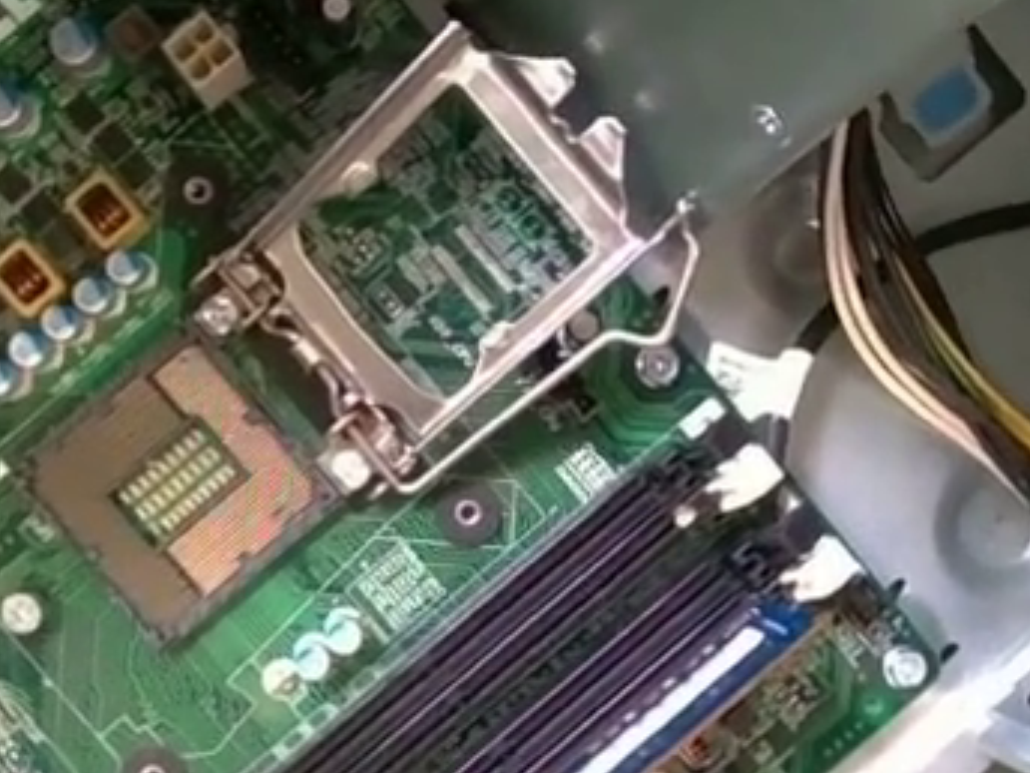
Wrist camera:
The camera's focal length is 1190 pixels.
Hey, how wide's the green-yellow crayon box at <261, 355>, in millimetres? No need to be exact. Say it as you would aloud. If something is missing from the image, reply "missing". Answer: missing
Locate the open processor socket with one point. If something is missing from the image, reply "missing". Answer: <172, 477>
